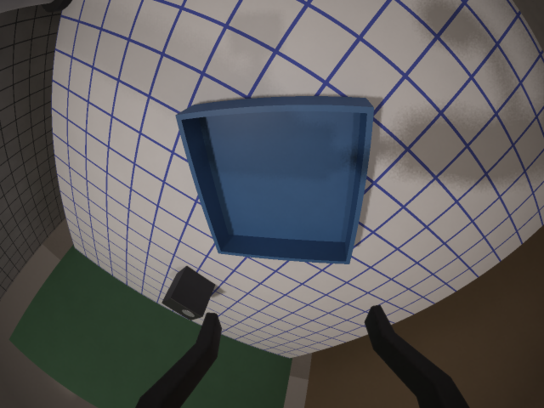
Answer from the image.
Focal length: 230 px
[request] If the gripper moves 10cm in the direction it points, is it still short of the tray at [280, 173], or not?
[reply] Yes
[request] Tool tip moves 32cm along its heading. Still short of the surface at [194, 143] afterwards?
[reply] No
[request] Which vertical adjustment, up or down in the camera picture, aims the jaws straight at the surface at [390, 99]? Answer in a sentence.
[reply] That's a move up.
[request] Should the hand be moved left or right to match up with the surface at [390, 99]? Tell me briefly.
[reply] Hmm, right.
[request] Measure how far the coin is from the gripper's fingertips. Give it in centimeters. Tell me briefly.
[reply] roughly 35.0cm
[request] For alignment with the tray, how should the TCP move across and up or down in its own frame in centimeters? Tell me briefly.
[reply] 0.0cm to the left and 0.9cm up in the tool frame.
